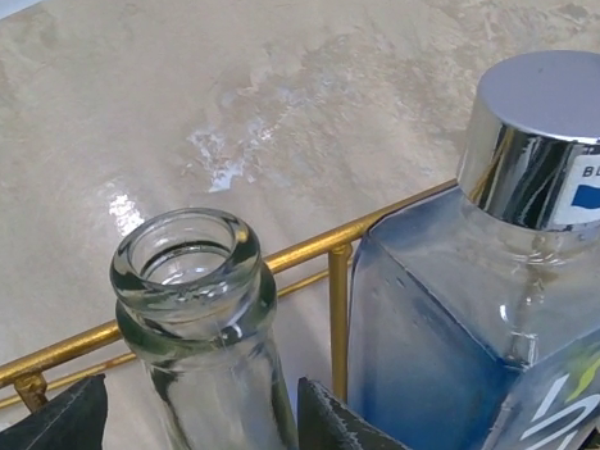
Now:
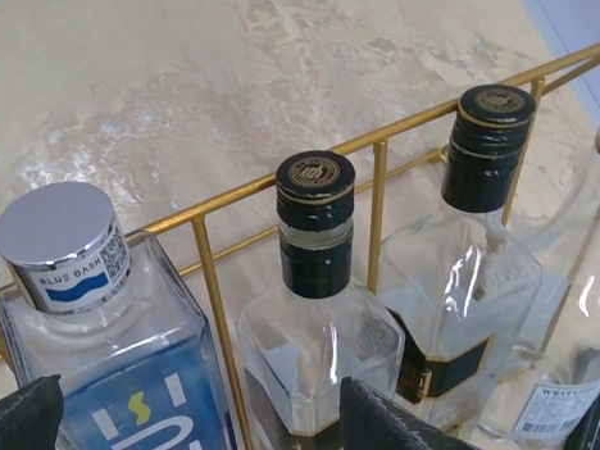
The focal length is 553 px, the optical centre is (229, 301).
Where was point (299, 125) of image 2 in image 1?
hidden
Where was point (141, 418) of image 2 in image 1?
[575, 393]
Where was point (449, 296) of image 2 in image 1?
out of view
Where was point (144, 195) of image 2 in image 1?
[322, 167]
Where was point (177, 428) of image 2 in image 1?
[581, 412]
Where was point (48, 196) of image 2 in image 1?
[541, 65]
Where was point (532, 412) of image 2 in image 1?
out of view
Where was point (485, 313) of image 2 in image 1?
out of view
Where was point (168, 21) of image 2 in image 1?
out of view
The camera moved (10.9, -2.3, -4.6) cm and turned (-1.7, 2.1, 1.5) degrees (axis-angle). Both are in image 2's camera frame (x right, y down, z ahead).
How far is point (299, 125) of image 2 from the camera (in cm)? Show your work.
Same point in image 1: hidden, so can't triangulate
Estimated depth ~ 43.9 cm
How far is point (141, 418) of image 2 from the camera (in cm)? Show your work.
Same point in image 1: (575, 393)
Lens distortion: small
Without the rotation = (575, 393) rotated by (1.7, -2.1, -1.5) degrees = (548, 366)
Parallax in x = 548 - 141 = 407 px
Pixels from centre = 548 - 229 = 319 px
Depth = (focal length * move right - pixels from centre * move ahead) / parallax = (553 * 10.9 - 319 * (-4.6)) / 407 = (6027.7 - (-1467.4)) / 407 = 7495.1 / 407 = 18.4 cm
